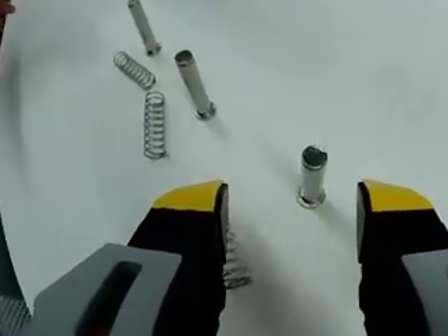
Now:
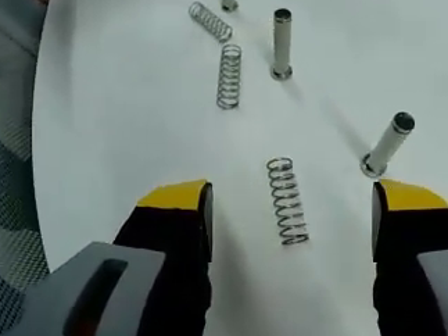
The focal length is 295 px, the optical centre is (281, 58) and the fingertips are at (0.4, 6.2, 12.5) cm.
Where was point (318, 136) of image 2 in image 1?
[247, 174]
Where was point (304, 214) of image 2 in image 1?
[240, 258]
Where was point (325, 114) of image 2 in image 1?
[252, 149]
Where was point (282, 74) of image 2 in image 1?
[206, 113]
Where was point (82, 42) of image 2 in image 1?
[29, 108]
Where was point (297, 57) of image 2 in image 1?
[220, 92]
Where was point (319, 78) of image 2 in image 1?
[243, 110]
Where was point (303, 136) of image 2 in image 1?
[233, 175]
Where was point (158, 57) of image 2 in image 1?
[91, 115]
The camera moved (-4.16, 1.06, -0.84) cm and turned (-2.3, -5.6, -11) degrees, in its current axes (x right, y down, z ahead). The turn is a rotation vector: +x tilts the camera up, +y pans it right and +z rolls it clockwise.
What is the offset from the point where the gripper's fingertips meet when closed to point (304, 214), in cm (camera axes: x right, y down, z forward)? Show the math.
Same point in image 1: (240, 258)
Lens distortion: too large to triangulate
Depth by eye ≈ 15.2 cm
Right of the camera ≈ 1.3 cm
Down from the camera ≈ 9.0 cm
Offset = (right, down, depth) − fingertips = (1.3, 9.0, 15.2) − (0.4, 6.2, 12.5) = (0.9, 2.8, 2.7) cm
Would closing now pinch that exact spot? no
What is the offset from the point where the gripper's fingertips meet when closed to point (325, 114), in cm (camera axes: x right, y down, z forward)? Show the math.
Same point in image 1: (252, 149)
Lens distortion: small
Without the rotation = (252, 149) rotated by (2.3, 5.6, 11) degrees = (266, 131)
Parallax in x = 266 − 325 = -59 px
Pixels from centre = 266 − 281 = -15 px
Depth = (focal length × move right − pixels from centre × move ahead) / parallax = (295 × (-4.16) − (-15) × (-0.84)) / (-59) = (-1227.2 − 12.6) / (-59) = -1239.8 / (-59) = 21.0 cm
Right of the camera = (x − centre x) × depth / focal length = (325 − 281) × 21.0 / 295 = 3.1 cm
Down from the camera = (y − centre y) × depth / focal length = (114 − 58) × 21.0 / 295 = 4.0 cm
Offset = (right, down, depth) − fingertips = (3.1, 4.0, 21.0) − (0.4, 6.2, 12.5) = (2.7, -2.2, 8.5) cm
Would closing now pinch that exact spot? no
